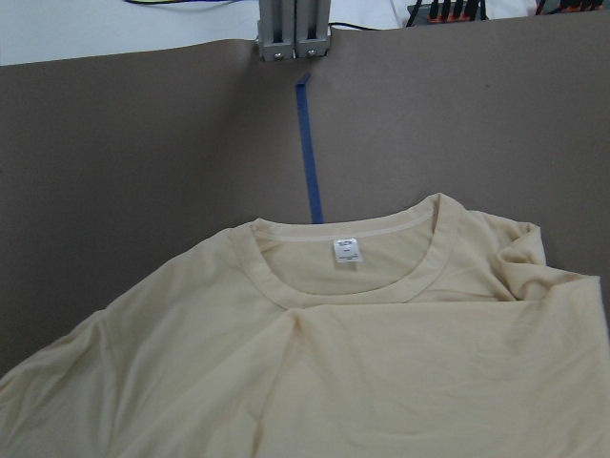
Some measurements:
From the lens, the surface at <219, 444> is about 32.7 centimeters away.
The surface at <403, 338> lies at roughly 35.5 centimeters from the camera.
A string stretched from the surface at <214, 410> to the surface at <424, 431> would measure 15.9 centimeters.
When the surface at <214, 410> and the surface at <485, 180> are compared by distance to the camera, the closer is the surface at <214, 410>.
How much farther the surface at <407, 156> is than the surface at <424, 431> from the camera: 7.4 centimeters.
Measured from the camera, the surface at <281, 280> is 36.7 centimeters away.
